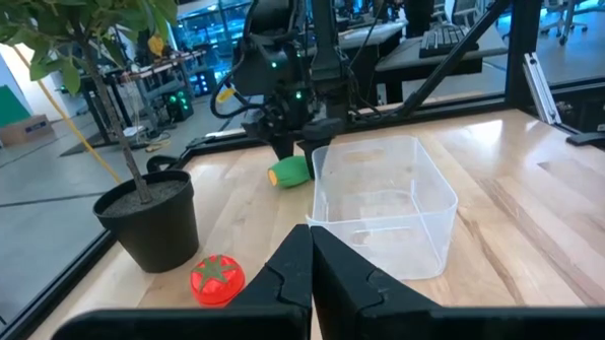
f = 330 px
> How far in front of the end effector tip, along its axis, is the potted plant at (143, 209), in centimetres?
Around 23.3 centimetres
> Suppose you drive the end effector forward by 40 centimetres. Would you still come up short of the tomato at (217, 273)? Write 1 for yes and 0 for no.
0
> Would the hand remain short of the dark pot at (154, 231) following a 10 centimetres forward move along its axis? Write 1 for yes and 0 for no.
1
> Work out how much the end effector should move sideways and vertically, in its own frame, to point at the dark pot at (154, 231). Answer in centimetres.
Left 15.8 centimetres, down 12.3 centimetres
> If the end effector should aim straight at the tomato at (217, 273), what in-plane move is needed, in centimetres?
Left 7.6 centimetres, down 13.8 centimetres
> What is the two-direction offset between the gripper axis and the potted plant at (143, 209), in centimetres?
Left 16.4 centimetres, down 9.2 centimetres
